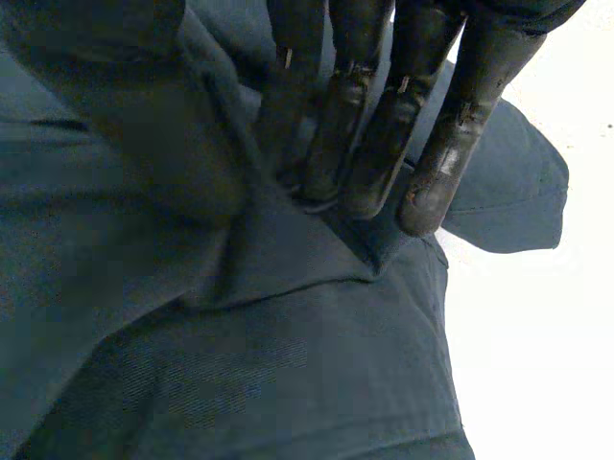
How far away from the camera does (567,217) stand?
50.8cm

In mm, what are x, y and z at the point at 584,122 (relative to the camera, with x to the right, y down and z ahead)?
(406, -151, 540)

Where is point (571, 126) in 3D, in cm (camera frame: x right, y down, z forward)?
(39.6, -14.9, 55.3)

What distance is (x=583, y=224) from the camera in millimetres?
523

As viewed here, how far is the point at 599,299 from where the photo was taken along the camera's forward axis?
451 mm

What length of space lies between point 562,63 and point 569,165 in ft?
0.489

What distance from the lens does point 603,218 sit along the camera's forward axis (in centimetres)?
53.9

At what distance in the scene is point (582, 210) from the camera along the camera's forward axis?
0.551 meters

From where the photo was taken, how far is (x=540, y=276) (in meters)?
0.437

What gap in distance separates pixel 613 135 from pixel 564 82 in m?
0.102

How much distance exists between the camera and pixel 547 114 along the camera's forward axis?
1.879ft

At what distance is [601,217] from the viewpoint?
54.1cm

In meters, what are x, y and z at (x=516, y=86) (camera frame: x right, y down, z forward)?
(0.340, -0.224, 0.598)

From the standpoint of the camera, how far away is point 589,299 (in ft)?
1.467
